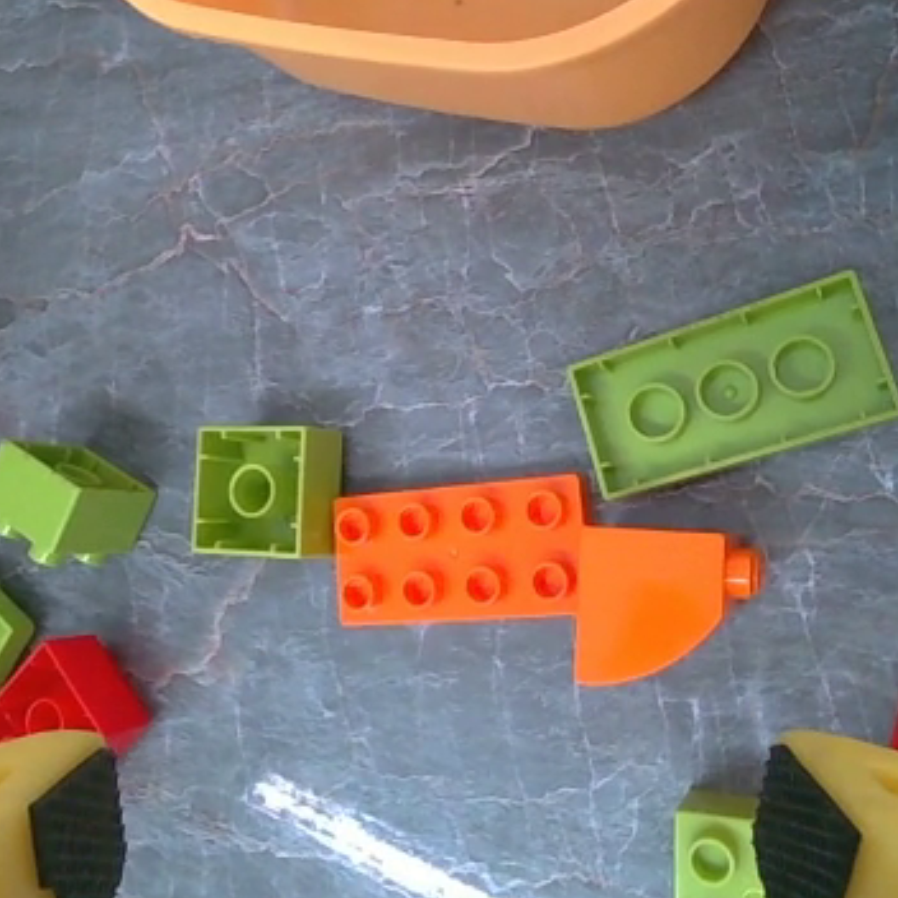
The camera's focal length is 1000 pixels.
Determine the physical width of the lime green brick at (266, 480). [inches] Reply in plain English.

1.4 inches

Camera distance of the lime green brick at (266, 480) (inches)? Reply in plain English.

9.9 inches, roughly.

